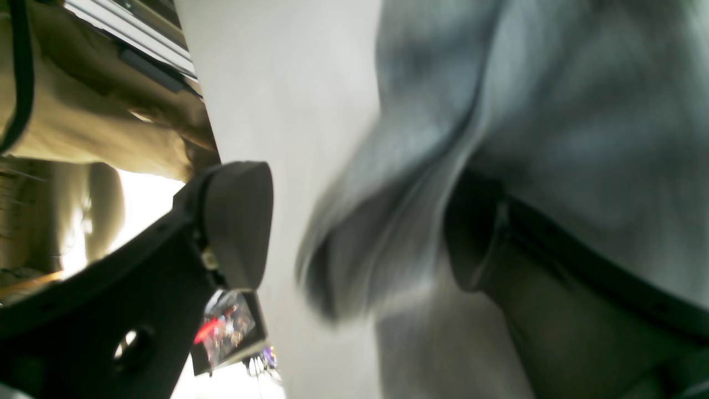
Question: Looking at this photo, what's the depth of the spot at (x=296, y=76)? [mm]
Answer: 239

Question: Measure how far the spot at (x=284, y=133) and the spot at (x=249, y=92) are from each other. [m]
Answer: 0.062

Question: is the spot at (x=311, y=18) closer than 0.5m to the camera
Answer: yes

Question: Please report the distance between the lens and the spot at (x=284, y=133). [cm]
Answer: 23.5

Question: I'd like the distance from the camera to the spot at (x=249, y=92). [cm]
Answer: 26.3

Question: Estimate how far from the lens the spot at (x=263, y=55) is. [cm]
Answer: 26.3

